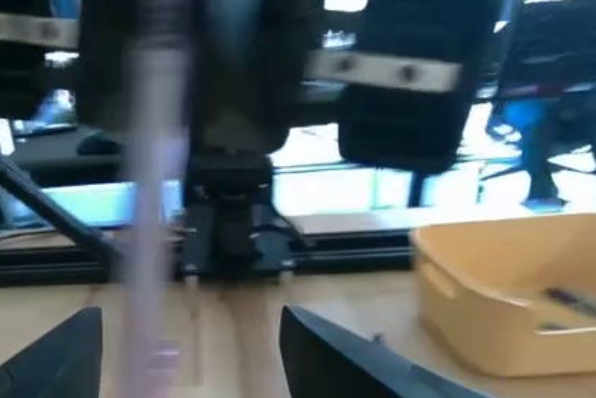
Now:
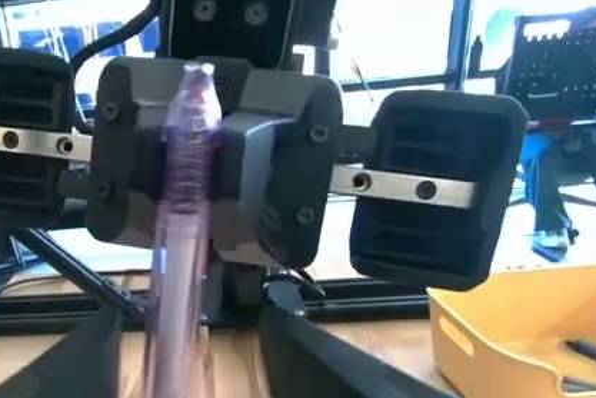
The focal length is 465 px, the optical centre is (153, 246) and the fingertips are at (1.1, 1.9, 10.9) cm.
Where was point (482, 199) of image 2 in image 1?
[461, 82]
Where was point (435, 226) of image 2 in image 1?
[416, 114]
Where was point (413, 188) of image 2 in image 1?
[395, 72]
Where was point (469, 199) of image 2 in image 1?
[449, 82]
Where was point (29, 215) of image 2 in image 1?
[13, 107]
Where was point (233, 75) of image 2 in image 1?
out of view
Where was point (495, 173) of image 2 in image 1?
[473, 55]
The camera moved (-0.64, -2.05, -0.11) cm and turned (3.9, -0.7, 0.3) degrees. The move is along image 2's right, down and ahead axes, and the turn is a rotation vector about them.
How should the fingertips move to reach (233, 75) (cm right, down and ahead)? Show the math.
Same point in image 1: out of view, so can't triangulate
Estimated depth: about 14.3 cm
Right of the camera = (x - centre x) * depth / focal length = (233 - 153) * 14.3 / 465 = 2.5 cm
Down from the camera = (y - centre y) * depth / focal length = (75 - 246) * 14.3 / 465 = -5.3 cm
From the fingertips = (right, down, depth) - fingertips = (2.5, -5.3, 14.3) - (1.1, 1.9, 10.9) = (1.4, -7.2, 3.4) cm
Is that point where the fingertips would close? no
